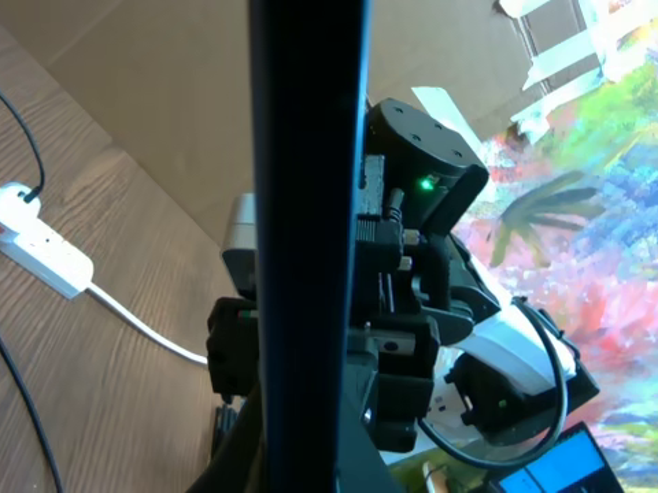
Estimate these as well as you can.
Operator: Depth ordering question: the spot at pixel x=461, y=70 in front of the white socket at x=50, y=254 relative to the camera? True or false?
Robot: false
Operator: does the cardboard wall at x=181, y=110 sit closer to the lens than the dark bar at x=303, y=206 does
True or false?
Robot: false
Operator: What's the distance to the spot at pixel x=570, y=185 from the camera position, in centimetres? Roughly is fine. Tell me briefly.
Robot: The camera is separated from the spot at pixel x=570, y=185 by 103 cm.
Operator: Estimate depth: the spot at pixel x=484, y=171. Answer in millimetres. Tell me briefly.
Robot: Relative to the camera, the spot at pixel x=484, y=171 sits at a depth of 249 mm.
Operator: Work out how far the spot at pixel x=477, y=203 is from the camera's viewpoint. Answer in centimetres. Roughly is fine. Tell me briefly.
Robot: The depth of the spot at pixel x=477, y=203 is 103 cm.
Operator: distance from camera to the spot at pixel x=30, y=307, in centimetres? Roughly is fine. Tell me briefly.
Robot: Seen from the camera, the spot at pixel x=30, y=307 lies at a depth of 49 cm.
